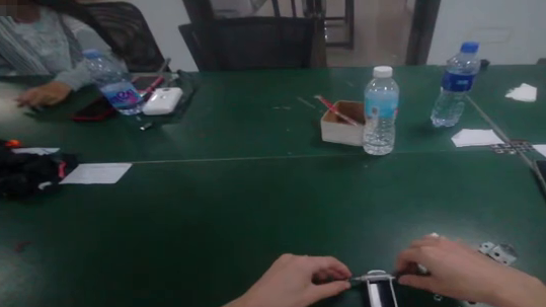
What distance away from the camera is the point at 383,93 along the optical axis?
1.764 feet

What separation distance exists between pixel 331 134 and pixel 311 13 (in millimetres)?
2303

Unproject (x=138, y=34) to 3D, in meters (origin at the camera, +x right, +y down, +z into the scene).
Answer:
(-0.568, -0.692, 1.650)

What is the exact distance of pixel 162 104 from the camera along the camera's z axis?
95.3 cm

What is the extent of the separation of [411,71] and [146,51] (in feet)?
4.01

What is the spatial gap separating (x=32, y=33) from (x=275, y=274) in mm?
1478

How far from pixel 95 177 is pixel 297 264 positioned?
0.52 m

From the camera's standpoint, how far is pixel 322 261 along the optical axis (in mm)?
348

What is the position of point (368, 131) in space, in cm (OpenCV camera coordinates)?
(19.4, -5.9, 62.8)

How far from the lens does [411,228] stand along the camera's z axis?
19.00 inches

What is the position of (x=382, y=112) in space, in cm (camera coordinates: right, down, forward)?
(19.7, -9.7, 55.7)

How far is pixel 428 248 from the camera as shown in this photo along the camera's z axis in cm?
30.8

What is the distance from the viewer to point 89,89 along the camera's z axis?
1153mm

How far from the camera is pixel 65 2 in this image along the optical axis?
1.36 meters

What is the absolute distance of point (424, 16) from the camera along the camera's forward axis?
8.069ft

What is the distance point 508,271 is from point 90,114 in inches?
41.54

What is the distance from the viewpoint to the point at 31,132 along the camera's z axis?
0.96 meters
